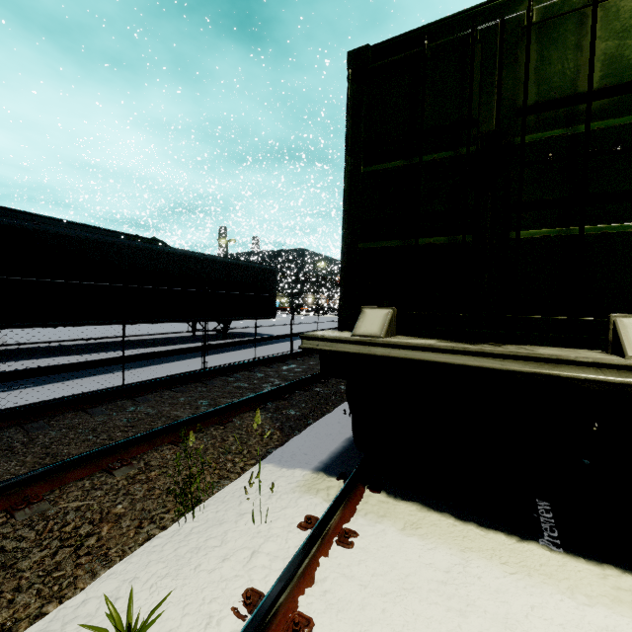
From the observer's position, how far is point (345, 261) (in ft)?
10.0

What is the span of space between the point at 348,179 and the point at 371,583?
3.13m

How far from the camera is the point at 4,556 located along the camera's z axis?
2.10 meters

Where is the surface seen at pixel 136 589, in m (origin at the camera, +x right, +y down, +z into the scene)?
(-1.07, 1.63, 1.89)

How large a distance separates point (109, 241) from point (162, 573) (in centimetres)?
1057

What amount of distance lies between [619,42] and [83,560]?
16.5 ft

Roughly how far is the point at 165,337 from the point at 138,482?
12.9 metres

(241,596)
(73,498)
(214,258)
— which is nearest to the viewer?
(241,596)

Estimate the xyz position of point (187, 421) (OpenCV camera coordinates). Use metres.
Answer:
(-1.62, 1.32, 3.98)

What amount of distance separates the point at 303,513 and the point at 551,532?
6.21 feet

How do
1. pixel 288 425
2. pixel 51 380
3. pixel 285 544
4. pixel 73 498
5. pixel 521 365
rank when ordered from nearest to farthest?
1. pixel 521 365
2. pixel 285 544
3. pixel 73 498
4. pixel 288 425
5. pixel 51 380

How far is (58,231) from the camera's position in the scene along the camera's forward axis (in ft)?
29.2

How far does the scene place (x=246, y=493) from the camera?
2398mm

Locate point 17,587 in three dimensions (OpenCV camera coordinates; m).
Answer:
(-1.83, 1.66, 1.93)

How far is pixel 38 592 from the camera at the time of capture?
192 cm

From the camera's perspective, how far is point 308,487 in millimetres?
2875

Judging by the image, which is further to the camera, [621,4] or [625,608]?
[621,4]

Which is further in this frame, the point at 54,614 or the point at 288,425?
the point at 288,425

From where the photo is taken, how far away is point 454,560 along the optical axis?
2113mm

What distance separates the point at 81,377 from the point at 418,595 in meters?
9.76

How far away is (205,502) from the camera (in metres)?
2.84

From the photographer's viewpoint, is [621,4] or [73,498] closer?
[621,4]

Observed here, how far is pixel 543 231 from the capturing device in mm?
2344
